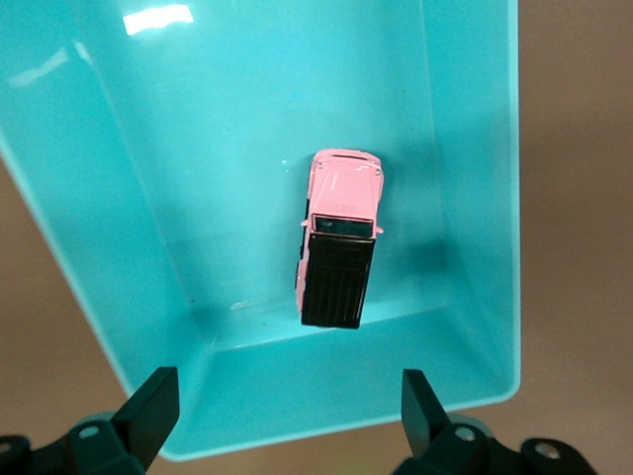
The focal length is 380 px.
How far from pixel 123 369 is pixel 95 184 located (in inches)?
4.47

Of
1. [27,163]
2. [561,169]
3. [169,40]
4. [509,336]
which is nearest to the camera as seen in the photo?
[27,163]

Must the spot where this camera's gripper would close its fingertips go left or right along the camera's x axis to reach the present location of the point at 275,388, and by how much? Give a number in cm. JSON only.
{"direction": "left", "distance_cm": 2.2}

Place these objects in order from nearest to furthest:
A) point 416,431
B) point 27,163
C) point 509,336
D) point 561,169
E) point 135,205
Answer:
point 416,431 → point 27,163 → point 509,336 → point 135,205 → point 561,169

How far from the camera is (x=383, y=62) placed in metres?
0.259

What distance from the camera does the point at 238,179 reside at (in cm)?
28.6

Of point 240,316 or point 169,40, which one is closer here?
point 169,40

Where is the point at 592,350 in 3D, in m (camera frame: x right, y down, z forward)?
(0.258, 0.105, 0.357)

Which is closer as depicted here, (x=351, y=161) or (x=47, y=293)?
(x=351, y=161)

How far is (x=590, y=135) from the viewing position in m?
0.284

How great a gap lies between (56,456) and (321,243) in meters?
0.176

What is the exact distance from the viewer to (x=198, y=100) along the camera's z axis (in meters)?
0.265

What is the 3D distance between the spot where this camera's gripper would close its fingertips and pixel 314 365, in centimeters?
14.3

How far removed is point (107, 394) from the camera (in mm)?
353

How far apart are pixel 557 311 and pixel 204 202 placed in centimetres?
31.8

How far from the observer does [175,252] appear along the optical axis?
30.5 cm

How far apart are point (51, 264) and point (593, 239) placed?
444 mm

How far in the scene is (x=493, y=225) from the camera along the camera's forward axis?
218 millimetres

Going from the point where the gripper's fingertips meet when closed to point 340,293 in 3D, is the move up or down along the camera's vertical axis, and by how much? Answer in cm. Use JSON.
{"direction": "up", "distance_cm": 2.2}

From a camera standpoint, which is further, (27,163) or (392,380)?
(392,380)

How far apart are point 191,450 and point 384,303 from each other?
18.0 cm

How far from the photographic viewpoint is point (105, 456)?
0.095m

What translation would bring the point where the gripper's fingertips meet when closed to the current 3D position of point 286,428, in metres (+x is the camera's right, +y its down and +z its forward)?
(-0.011, 0.066, 0.089)

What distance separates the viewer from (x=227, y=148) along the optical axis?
27.8 cm

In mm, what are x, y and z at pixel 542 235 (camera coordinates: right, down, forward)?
(183, -3, 311)

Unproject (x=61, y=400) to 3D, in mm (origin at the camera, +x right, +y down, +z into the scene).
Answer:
(-239, 150, 353)

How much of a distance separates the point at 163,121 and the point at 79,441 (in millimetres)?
222
